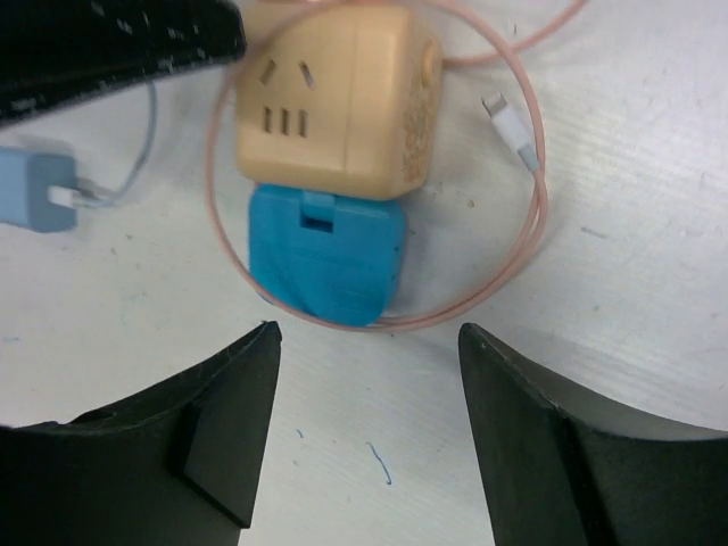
Question: Of the two ends of the x-interval covering the blue block seen at 29,173 and the beige socket cube seen at 337,102, which, left or right, is set by the blue block seen at 29,173?
A) left
B) right
Answer: A)

Question: After a top-bottom mirror of this image, would the blue block seen at 29,173 sit in the right or left half?
A) right
B) left
Answer: B)

